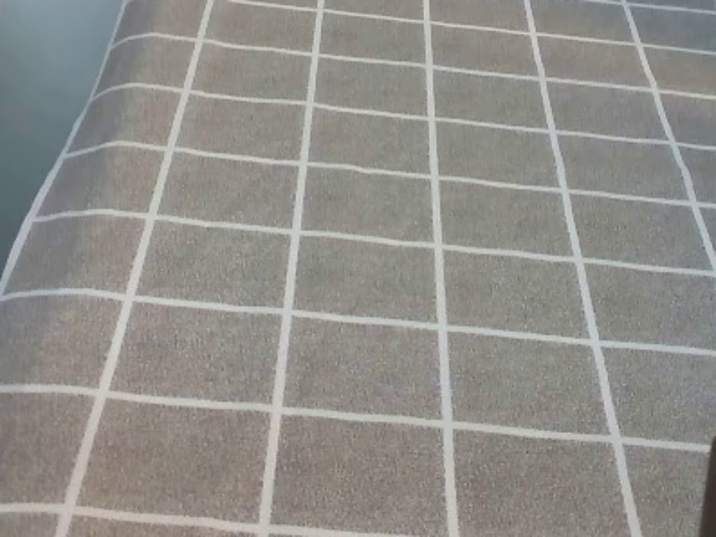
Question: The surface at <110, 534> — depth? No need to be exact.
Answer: It's about 30 cm away.

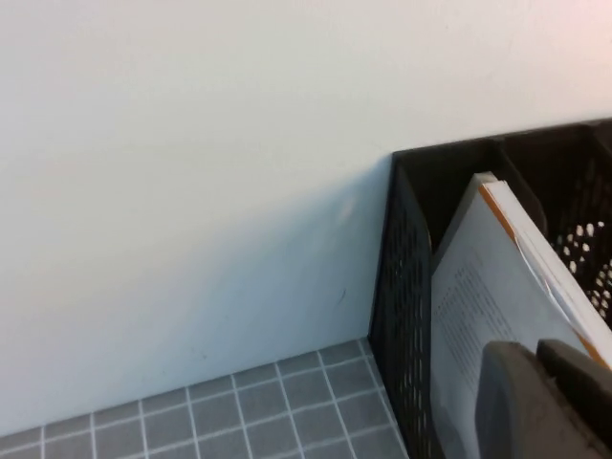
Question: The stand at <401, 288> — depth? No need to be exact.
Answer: It's about 52 cm away.

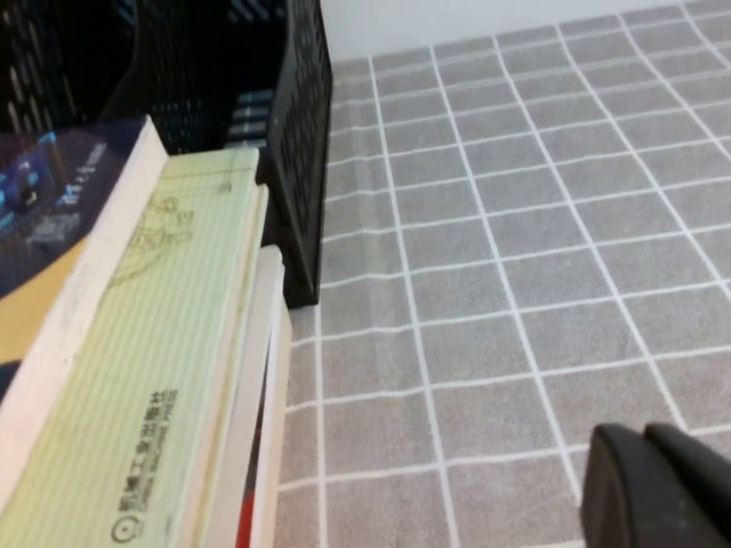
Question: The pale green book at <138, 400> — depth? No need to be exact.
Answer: It's about 19 cm away.

